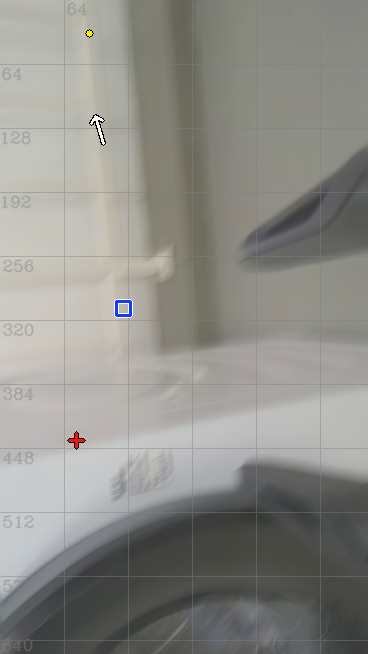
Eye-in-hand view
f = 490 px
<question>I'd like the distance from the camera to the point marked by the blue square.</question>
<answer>That's 137 centimetres.</answer>
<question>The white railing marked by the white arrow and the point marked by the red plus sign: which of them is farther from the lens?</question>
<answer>I'd go with the white railing marked by the white arrow.</answer>
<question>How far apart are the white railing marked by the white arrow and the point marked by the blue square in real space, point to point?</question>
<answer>Roughly 49 centimetres in a straight line.</answer>
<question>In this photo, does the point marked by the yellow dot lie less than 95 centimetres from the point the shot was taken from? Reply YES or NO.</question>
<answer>NO</answer>
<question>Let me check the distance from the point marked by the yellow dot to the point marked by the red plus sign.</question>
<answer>That's roughly 125 centimetres.</answer>
